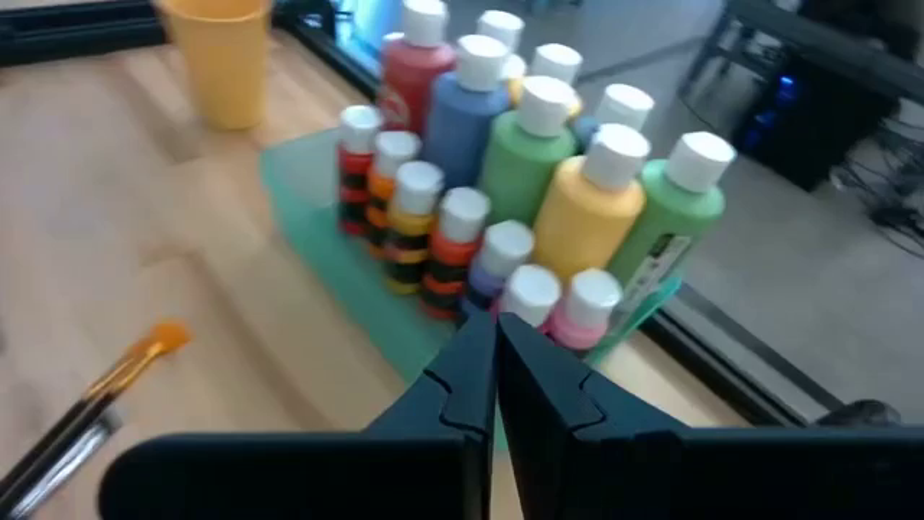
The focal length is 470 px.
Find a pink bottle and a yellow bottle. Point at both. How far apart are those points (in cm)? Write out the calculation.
Pink bottle: at (579, 322), depth ≈ 24.5 cm
Yellow bottle: at (595, 197), depth ≈ 23.5 cm
Offset across the image ≈ 6.5 cm
Depth offset = 24.5 − 23.5 = 1.0 cm
Straight-line distance = √(offset across the image² + depth offset²) = √(6.5² + 1.0²) = 6.6 cm
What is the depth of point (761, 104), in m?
2.237
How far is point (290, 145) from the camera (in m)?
0.326
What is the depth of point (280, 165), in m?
0.326
